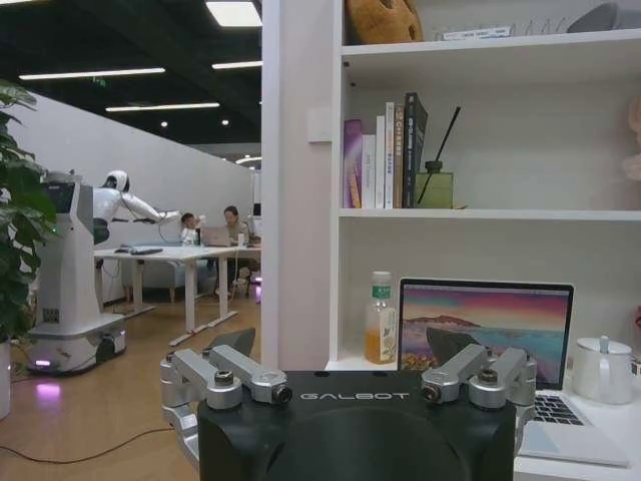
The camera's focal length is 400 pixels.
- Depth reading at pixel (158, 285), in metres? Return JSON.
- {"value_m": 4.73}
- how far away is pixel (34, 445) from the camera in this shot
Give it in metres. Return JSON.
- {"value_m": 1.84}
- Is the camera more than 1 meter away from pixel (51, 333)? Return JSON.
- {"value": true}
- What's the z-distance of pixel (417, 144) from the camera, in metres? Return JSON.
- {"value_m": 0.93}
